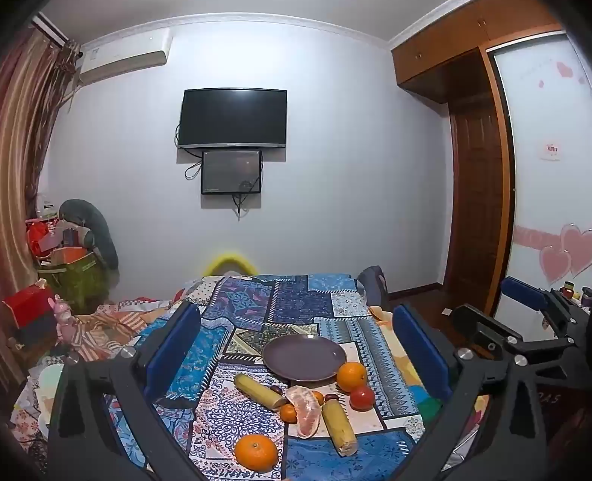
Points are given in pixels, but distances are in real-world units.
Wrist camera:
[INFO] straight-line distance the spot at pixel <427, 75> to the spot at pixel <352, 270>: 1.79 m
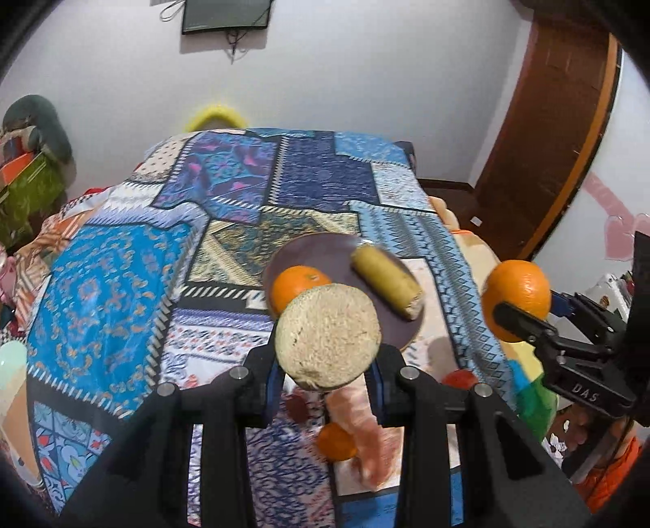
[INFO] straight-line distance the spot at pixel <396, 334> to the spot at pixel <289, 239>: 0.20 m
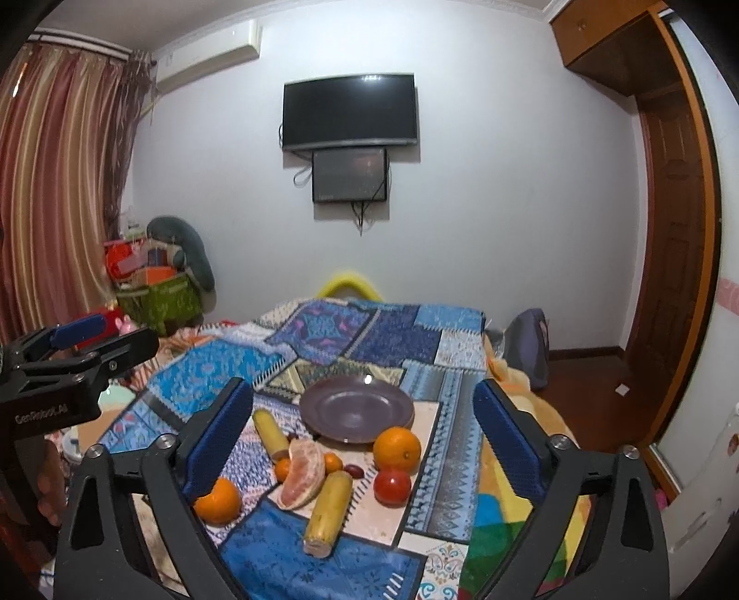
[INFO] straight-line distance the spot at pixel <285, 238> to the spot at pixel <315, 155>: 0.50 m
